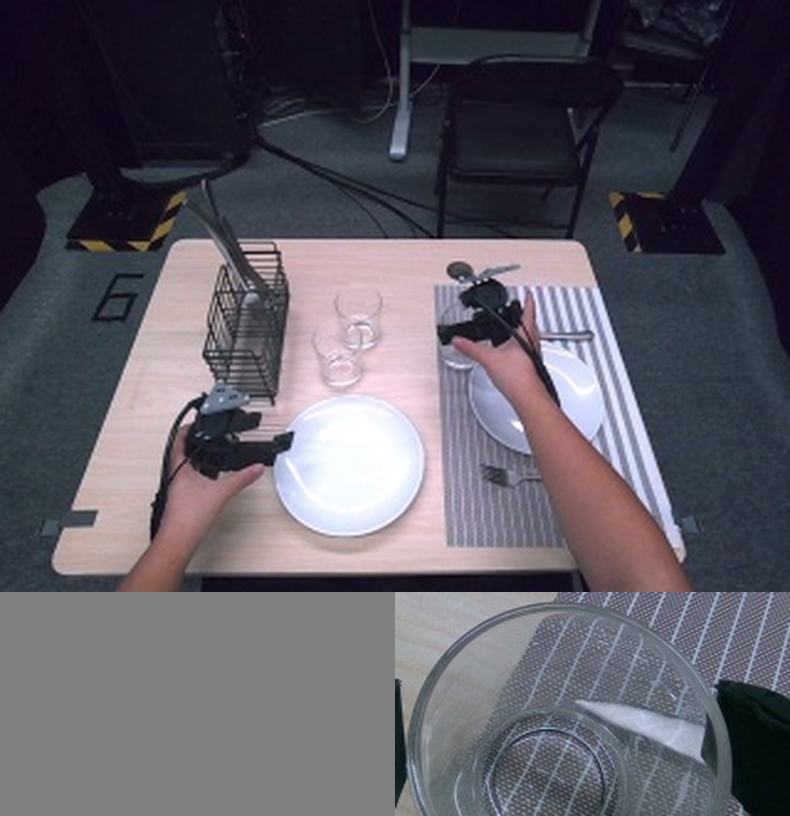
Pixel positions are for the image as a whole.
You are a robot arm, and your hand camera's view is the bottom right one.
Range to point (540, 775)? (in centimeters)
17.2

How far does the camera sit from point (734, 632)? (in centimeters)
21.2

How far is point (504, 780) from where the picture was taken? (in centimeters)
16.9

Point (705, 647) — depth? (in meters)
0.207

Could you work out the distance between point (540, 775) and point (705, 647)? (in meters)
0.104

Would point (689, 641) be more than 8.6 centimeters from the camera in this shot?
Yep.

